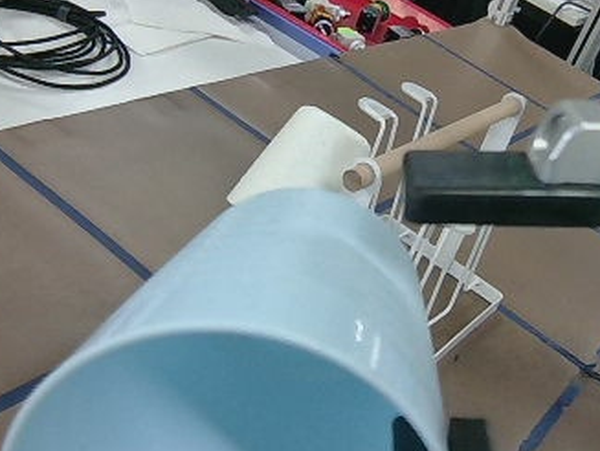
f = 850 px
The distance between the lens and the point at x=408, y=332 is 157 mm.
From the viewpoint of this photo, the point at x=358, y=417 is 192 mm away.
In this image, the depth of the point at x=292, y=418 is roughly 192 mm.
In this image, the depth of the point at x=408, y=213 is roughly 150 mm.
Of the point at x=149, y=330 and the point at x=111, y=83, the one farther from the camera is the point at x=111, y=83.
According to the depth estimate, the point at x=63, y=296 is 595 mm from the camera.
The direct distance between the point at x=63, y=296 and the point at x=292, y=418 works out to 432 mm.
